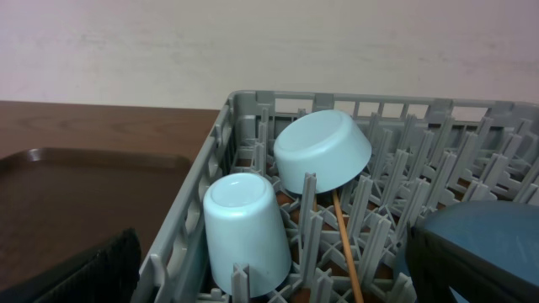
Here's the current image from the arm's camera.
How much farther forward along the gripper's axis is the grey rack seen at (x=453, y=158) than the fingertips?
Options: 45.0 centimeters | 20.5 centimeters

20.5 centimeters

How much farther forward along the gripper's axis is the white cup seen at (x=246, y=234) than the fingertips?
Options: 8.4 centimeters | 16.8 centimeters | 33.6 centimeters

8.4 centimeters

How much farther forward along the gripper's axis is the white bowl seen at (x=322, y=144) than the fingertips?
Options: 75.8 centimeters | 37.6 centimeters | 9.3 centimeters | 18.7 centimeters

18.7 centimeters

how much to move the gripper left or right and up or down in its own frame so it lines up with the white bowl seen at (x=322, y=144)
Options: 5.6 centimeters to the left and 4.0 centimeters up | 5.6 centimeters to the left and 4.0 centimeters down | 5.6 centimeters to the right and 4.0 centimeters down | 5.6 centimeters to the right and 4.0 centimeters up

5.6 centimeters to the right and 4.0 centimeters down

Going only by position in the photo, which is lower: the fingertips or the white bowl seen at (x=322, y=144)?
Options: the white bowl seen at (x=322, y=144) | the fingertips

the fingertips

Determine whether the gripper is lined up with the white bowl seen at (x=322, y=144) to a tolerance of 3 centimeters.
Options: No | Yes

No

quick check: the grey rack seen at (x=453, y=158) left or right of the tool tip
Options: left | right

right

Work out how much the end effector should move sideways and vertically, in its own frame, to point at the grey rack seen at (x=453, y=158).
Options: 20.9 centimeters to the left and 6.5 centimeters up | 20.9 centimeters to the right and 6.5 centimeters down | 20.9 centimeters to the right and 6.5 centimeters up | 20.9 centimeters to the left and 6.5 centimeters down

20.9 centimeters to the right and 6.5 centimeters down

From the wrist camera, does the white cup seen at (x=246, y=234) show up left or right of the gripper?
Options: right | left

left

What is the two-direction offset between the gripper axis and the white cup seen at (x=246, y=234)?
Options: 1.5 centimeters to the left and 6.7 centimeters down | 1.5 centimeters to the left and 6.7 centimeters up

1.5 centimeters to the left and 6.7 centimeters down

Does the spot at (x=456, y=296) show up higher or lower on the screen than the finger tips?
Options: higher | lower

lower

